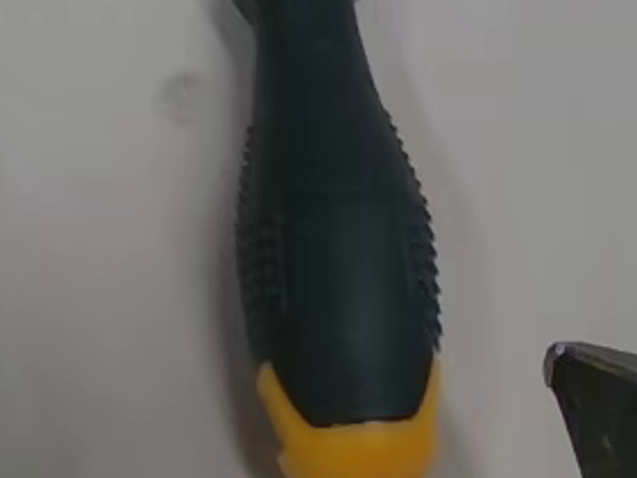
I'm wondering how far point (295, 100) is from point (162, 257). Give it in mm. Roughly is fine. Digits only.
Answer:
31
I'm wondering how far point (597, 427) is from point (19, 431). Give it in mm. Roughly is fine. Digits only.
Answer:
73
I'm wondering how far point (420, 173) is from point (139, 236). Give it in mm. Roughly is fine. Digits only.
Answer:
45
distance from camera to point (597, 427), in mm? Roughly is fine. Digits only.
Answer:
96
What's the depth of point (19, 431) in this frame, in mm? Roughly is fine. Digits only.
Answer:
118
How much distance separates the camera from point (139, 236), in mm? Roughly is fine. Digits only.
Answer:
133
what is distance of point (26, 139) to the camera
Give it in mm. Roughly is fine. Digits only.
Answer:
135
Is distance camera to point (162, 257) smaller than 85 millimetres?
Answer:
Nope.
